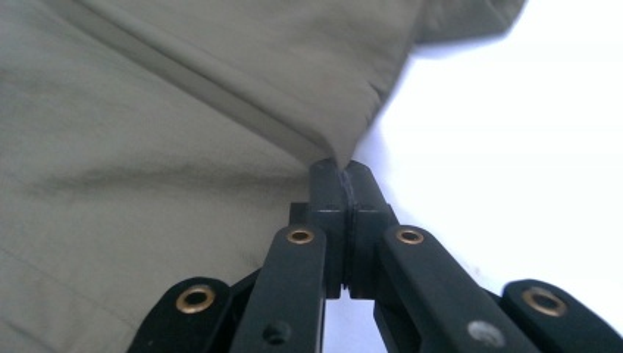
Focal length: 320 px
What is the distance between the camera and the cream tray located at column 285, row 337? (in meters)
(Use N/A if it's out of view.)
N/A
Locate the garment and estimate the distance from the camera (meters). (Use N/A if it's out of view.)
column 184, row 111, 0.160 meters
